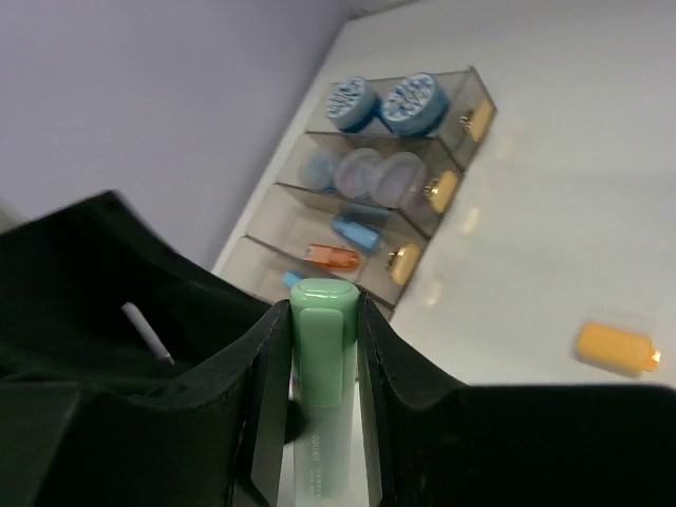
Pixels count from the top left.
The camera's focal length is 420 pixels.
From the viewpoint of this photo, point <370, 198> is 438 millimetres away.
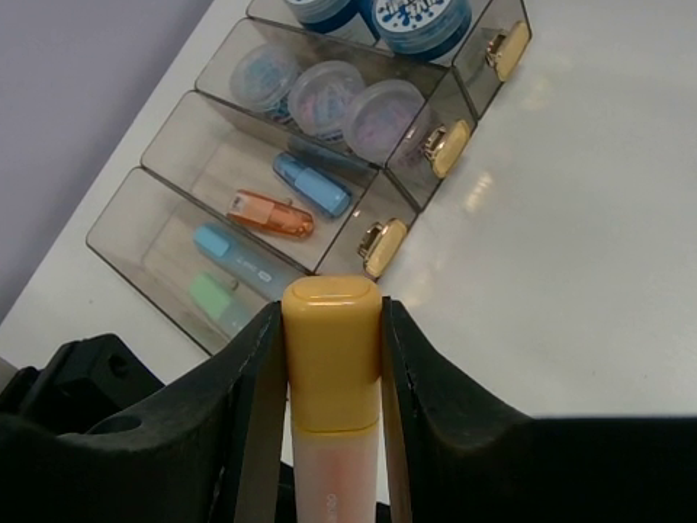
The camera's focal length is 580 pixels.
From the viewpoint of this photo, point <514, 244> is 364 millimetres away.
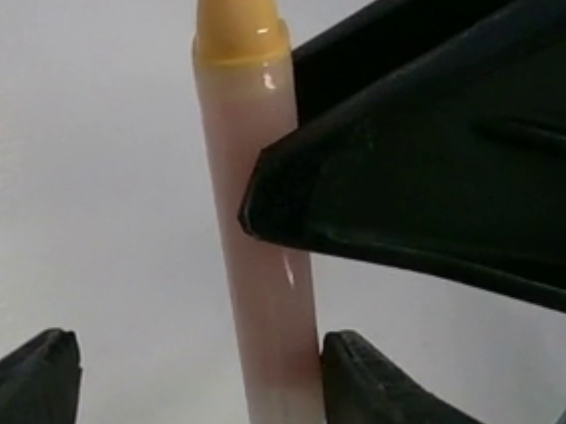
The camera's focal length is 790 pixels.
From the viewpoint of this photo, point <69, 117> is 317 millimetres away.
